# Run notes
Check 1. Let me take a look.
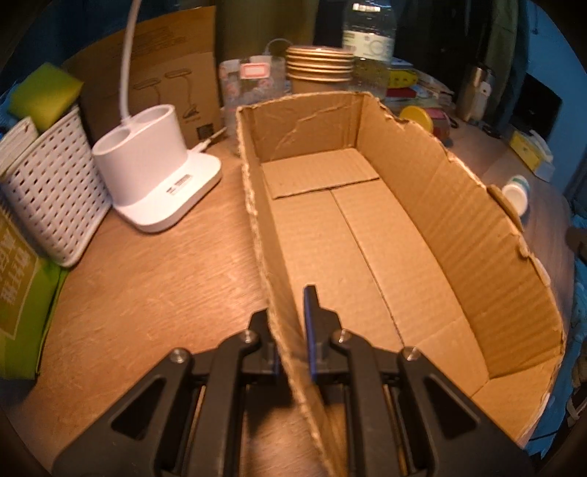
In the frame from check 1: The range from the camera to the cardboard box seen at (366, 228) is 16.3 centimetres.
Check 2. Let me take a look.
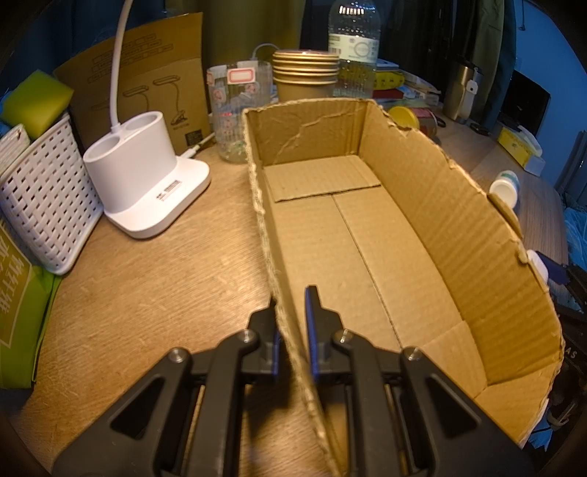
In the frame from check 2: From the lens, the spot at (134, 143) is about 14.6 centimetres away.
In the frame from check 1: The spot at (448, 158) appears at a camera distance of 11.6 centimetres.
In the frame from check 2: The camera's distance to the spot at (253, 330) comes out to 7.8 centimetres.
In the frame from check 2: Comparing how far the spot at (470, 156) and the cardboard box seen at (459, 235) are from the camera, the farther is the spot at (470, 156).
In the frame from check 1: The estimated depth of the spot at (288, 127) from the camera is 19.1 centimetres.
